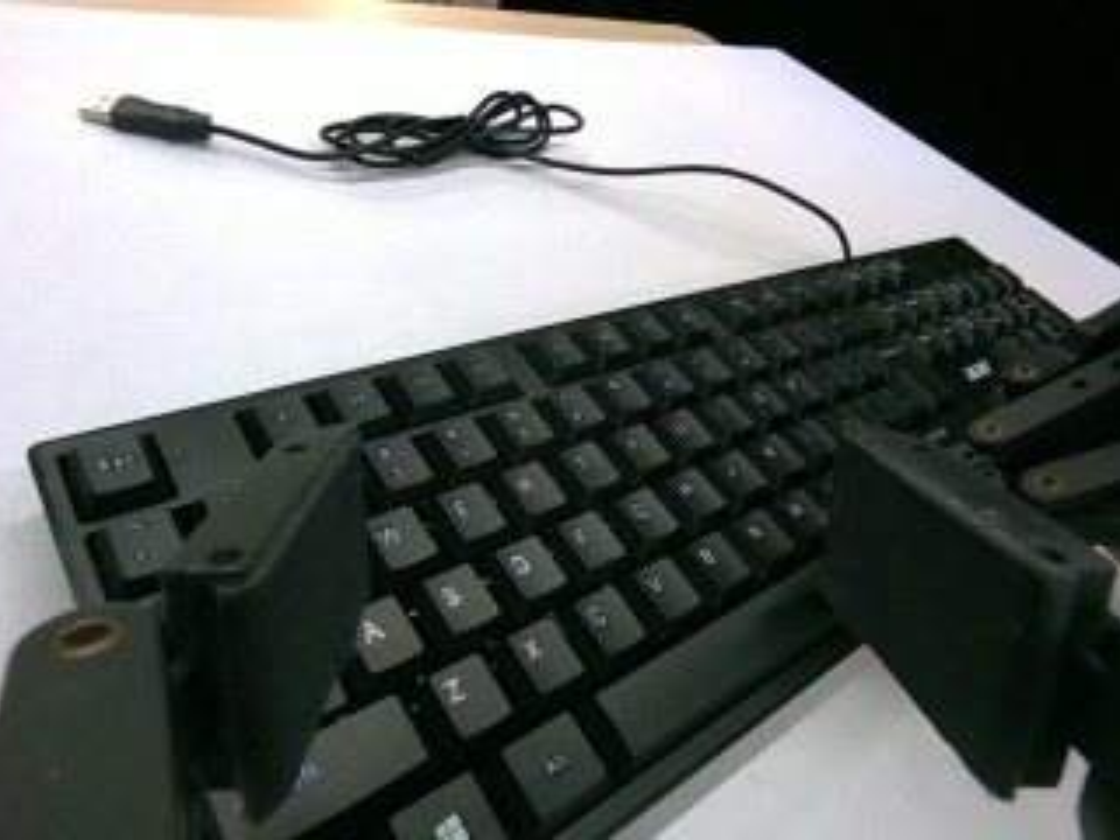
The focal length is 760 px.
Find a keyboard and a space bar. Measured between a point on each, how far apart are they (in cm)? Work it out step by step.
Keyboard: pixel (596, 624), depth ≈ 17.0 cm
Space bar: pixel (666, 701), depth ≈ 16.3 cm
Difference in the image plane ≈ 2.1 cm
Depth difference = 17.0 − 16.3 = 0.7 cm
Straight-line distance = √(difference in the image plane² + depth difference²) = √(2.1² + 0.7²) = 2.2 cm
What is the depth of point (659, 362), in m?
0.242
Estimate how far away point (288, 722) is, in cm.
7.5
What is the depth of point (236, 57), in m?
0.359
